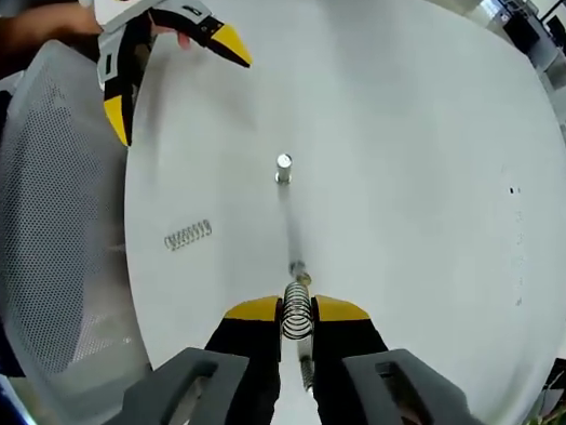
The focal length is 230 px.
Less than 19 inches from the camera: is that where the point at (416, 85) is? -> Yep
Less than 1.6 inches from the camera: is that where the point at (225, 356) is? -> Nope
Less than 5 inches from the camera: is that where the point at (240, 211) is? -> Nope
Less than 5 inches from the camera: is that where the point at (227, 82) is? -> Nope
Less than 7 inches from the camera: is that where the point at (475, 111) is? -> Nope
Less than 20 inches from the camera: is that where the point at (410, 149) is? -> Yep
Using depth, how far is the point at (219, 53) from the point at (240, 211)? -> 6.1 inches
how far is it the point at (475, 111) to the point at (225, 356) -> 17.8 inches
